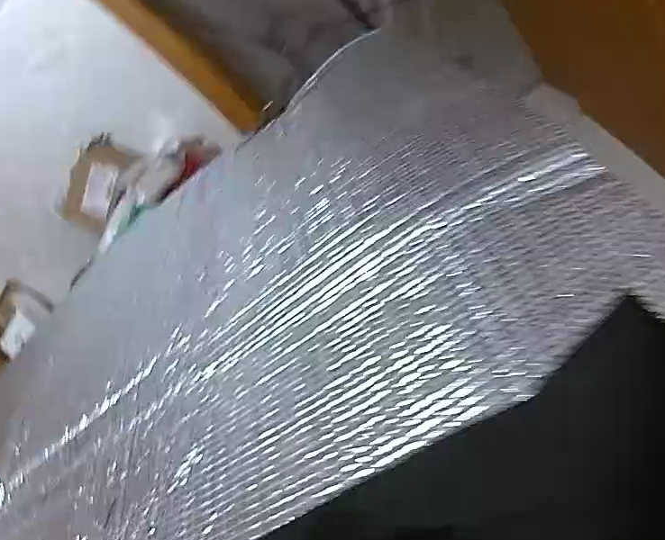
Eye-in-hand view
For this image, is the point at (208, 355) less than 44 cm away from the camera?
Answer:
Yes.
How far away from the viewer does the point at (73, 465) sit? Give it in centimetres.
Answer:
Around 36.1 cm.
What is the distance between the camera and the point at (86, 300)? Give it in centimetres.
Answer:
Maybe 61.0 cm.
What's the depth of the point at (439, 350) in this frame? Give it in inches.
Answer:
I'd estimate 8.9 in.
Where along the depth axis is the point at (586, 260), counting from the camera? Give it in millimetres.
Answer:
211 mm from the camera.
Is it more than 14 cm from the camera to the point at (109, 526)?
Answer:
Yes.
